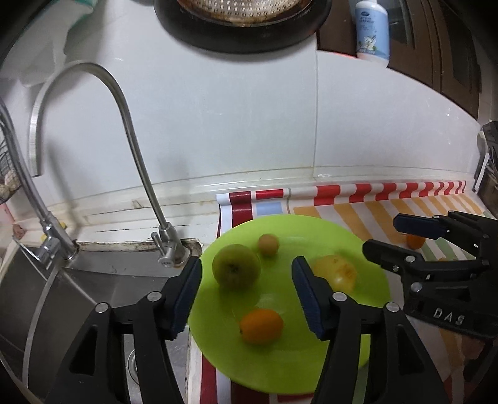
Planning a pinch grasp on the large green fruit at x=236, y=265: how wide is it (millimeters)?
49 millimeters

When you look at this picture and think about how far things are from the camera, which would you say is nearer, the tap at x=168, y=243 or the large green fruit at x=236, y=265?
the large green fruit

